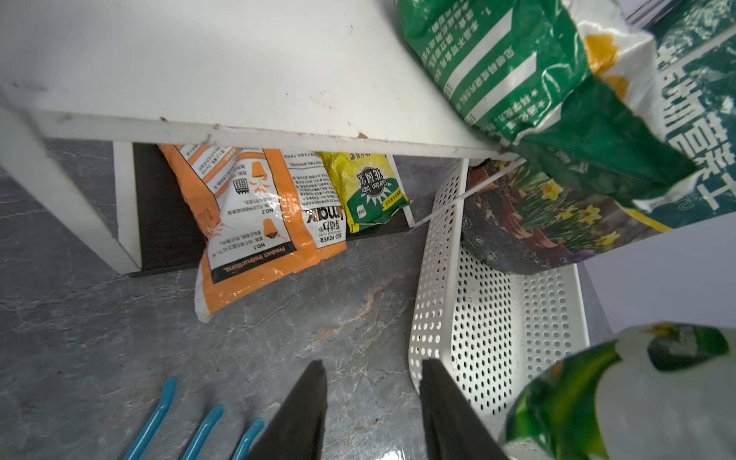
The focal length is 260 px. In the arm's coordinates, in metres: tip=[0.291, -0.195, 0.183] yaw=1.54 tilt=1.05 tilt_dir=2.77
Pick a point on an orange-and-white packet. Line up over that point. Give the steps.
Orange-and-white packet: pixel (254, 222)
Going straight down, the gripper lands at: (273, 374)
Error right in the picture ≈ -0.045 m
Error up in the picture ≈ 0.091 m
Picture right, in the arm's axes = (cos(yaw), sin(yaw)) = (cos(1.54), sin(1.54)) = (0.031, 1.000)
Picture up, in the arm's axes = (-sin(yaw), cos(yaw)) = (-1.000, 0.031)
Move = error right · picture right + error up · picture up = -0.045 · (0.031, 1.000) + 0.091 · (-1.000, 0.031) = (-0.092, -0.042) m
Target = tip + move = (0.291, -0.195) + (-0.092, -0.042) = (0.199, -0.237) m
Length of the move = √((-0.092)² + (-0.042)²) = 0.101 m
Lined up already (within 0.02 m)? 0.101 ≥ 0.02, so no
